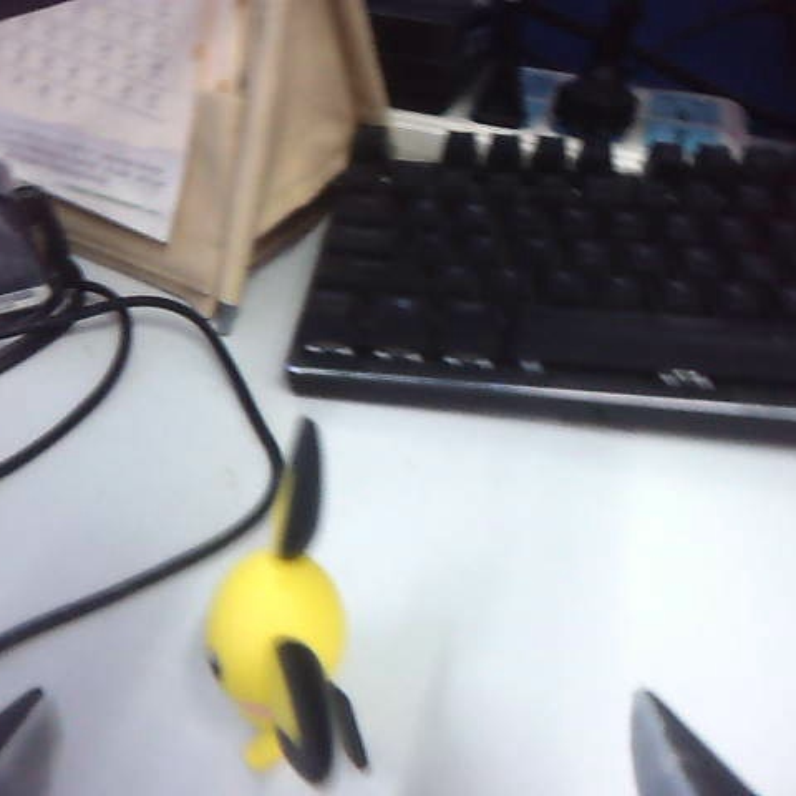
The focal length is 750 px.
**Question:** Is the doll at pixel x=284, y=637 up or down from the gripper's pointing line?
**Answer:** Down.

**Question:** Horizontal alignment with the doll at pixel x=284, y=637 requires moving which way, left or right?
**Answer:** Left.

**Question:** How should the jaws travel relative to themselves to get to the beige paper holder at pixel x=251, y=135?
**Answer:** Left by 1.9 inches, up by 1.3 inches and forward by 8.2 inches.

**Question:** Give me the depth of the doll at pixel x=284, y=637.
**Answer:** Approx. 5.6 inches.

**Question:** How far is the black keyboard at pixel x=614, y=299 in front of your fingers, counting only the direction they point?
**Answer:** Approx. 6.7 inches.

